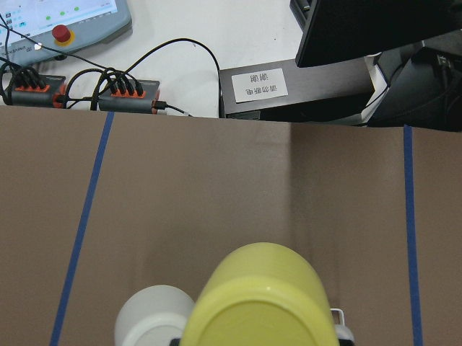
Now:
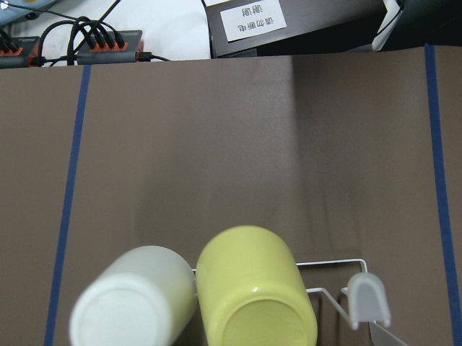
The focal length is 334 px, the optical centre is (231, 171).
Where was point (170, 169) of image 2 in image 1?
[176, 212]
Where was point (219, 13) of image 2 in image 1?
[231, 77]
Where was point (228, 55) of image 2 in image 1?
[235, 114]
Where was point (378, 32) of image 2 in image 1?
[367, 105]
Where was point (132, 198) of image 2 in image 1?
[139, 235]
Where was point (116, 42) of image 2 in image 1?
[136, 90]
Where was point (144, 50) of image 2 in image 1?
[160, 99]
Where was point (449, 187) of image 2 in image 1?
[418, 251]
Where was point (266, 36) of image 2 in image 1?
[270, 101]
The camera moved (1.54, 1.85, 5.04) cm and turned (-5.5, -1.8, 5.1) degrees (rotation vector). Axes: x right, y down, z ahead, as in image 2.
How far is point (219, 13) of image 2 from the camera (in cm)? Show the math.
In image 1: (231, 77)
Lens distortion: small
Without the rotation = (231, 77) rotated by (5.5, 1.8, -5.1) degrees = (232, 41)
Parallax in y = 41 - 13 = 28 px
Pixels from centre = 41 - 171 = -130 px
Depth = (focal length · move down - pixels from centre · move ahead) / parallax = (334 · 1.85 - (-130) · 5.04) / 28 = (617.9 - (-655.2)) / 28 = 1273.1 / 28 = 45.5 cm
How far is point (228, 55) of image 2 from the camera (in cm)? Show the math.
In image 1: (235, 114)
Lens distortion: small
Without the rotation = (235, 114) rotated by (5.5, 1.8, -5.1) degrees = (239, 80)
Parallax in y = 80 - 55 = 25 px
Pixels from centre = 80 - 171 = -91 px
Depth = (focal length · move down - pixels from centre · move ahead) / parallax = (334 · 1.85 - (-91) · 5.04) / 25 = (617.9 - (-458.64)) / 25 = 1076.54 / 25 = 43.1 cm
